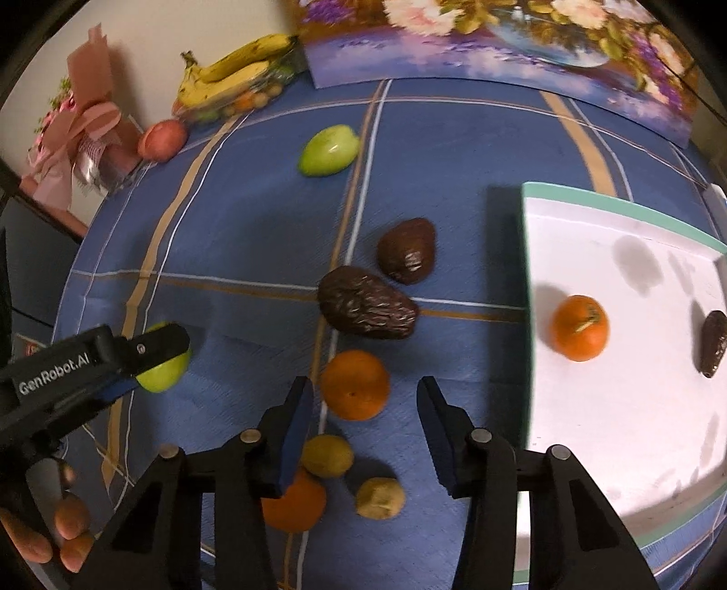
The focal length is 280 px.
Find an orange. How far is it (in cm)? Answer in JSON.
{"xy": [354, 381], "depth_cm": 12.9}
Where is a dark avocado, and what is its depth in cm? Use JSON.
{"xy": [357, 302], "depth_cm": 14.1}
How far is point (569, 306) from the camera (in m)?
0.114
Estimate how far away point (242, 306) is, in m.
0.188
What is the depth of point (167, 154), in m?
0.309
